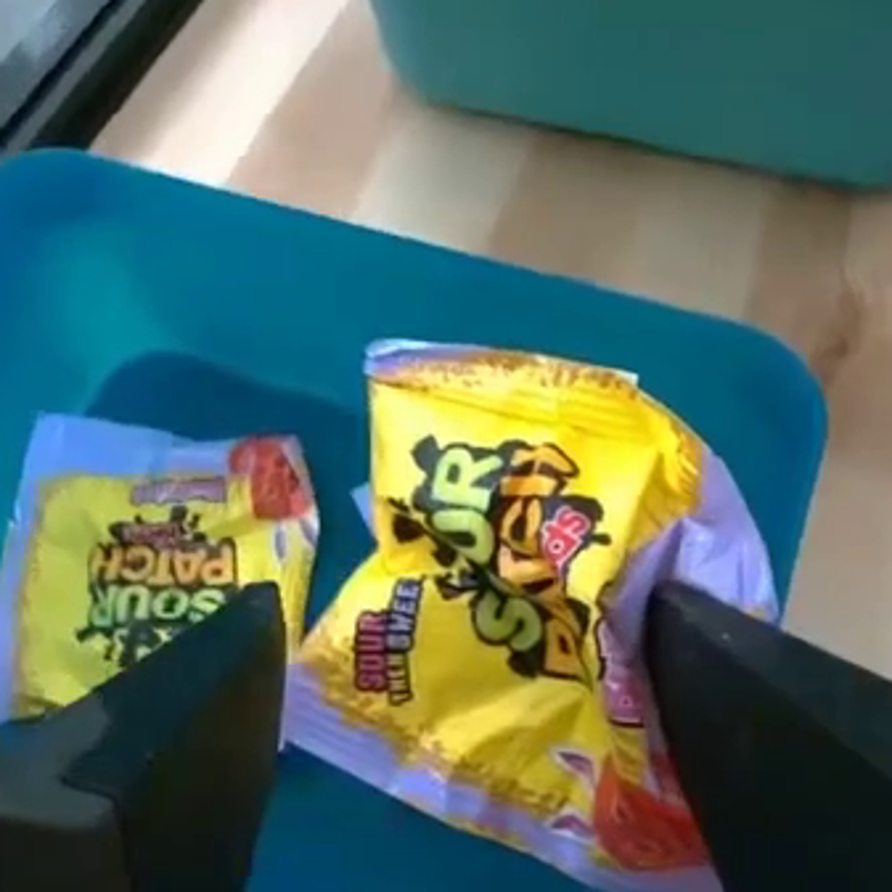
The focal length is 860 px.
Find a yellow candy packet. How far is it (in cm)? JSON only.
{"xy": [557, 498], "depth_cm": 11.0}
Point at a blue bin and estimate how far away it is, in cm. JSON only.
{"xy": [840, 83], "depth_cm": 21.0}
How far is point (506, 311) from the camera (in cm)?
17.5
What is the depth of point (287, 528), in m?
0.21
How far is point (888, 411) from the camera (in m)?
0.22
